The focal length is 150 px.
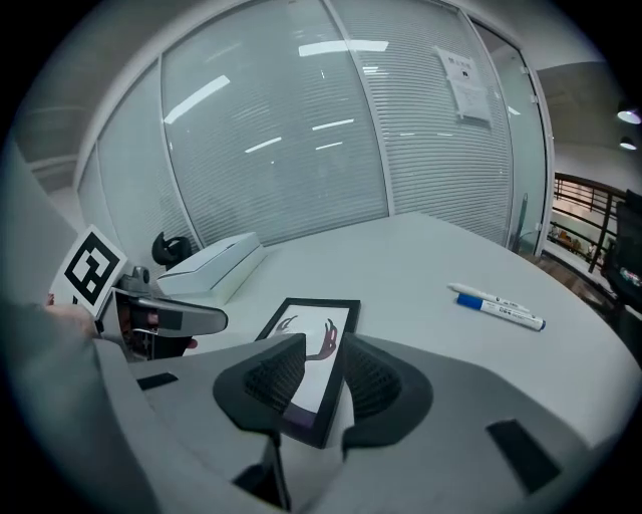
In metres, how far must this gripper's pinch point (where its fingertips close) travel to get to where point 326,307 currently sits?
0.159

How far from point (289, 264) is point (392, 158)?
0.688 metres

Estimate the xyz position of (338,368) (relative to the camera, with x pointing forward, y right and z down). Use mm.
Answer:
(160, 19, 136)

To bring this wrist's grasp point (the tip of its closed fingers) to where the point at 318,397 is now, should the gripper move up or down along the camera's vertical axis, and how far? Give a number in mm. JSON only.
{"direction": "down", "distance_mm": 102}

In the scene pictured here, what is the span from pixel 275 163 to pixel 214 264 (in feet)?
1.790

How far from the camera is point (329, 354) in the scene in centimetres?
18.0

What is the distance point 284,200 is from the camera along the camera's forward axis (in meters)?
0.715

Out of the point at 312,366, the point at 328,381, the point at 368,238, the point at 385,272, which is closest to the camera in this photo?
the point at 328,381

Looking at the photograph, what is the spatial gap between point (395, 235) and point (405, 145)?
51.6 cm

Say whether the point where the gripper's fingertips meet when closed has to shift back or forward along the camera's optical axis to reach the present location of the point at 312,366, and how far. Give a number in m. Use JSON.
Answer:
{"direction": "forward", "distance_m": 0.062}

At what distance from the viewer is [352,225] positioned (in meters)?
0.713

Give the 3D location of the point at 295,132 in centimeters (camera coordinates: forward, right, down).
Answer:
(58.0, -12.8, -57.5)

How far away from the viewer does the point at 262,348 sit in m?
0.072

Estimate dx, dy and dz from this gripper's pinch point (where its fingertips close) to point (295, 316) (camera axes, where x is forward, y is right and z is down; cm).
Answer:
(15.3, -4.3, 5.5)

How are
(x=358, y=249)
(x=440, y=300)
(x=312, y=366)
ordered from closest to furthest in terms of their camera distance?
1. (x=312, y=366)
2. (x=440, y=300)
3. (x=358, y=249)

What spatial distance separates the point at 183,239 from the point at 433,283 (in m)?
1.057

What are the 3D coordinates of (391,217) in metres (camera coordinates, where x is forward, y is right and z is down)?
(0.681, 0.329, -0.188)

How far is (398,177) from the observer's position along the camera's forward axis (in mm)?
662

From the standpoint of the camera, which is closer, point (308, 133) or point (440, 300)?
point (440, 300)

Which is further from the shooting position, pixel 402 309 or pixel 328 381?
pixel 402 309

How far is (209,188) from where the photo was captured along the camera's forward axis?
2.216 feet

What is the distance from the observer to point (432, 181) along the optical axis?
66.2 cm

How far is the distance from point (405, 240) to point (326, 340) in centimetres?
38.1

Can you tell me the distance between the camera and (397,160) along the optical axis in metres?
0.628

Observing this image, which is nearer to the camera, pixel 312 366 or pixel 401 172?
pixel 312 366

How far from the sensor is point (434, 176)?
65.1cm

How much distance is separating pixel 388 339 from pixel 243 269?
0.475 metres
